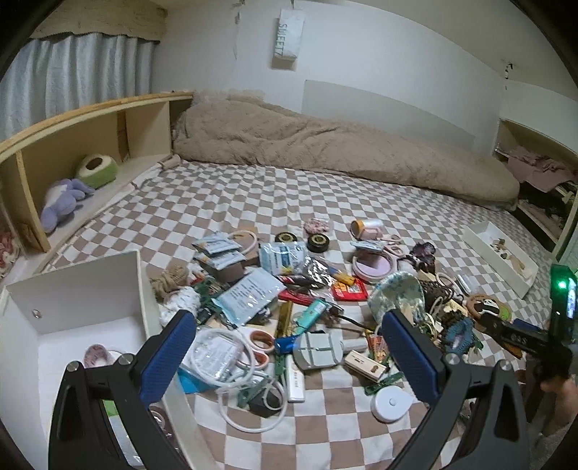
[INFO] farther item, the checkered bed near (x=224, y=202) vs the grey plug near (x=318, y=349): checkered bed
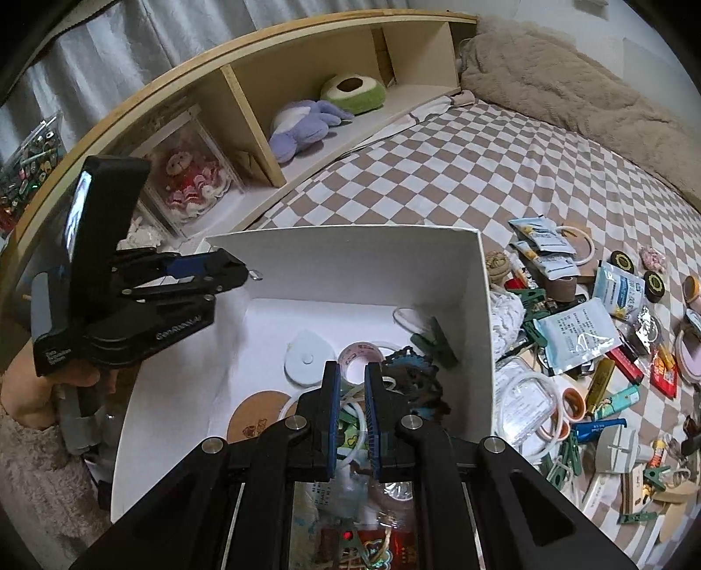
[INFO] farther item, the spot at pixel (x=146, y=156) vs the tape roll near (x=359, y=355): spot at pixel (x=146, y=156)
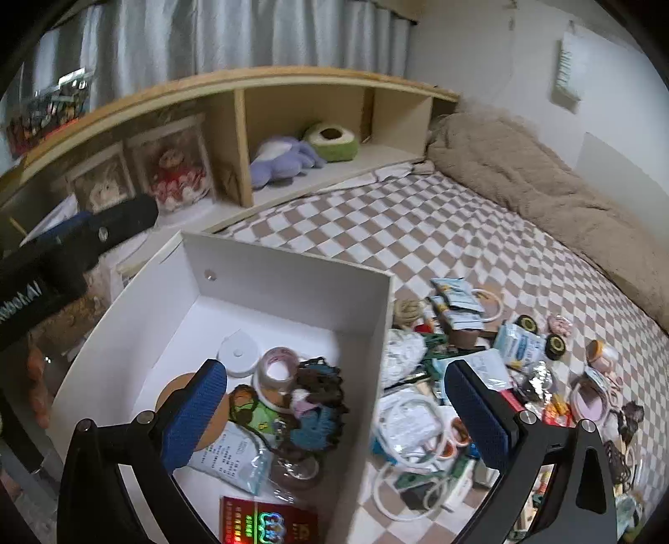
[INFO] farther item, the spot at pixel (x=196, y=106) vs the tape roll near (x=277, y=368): spot at pixel (x=196, y=106)
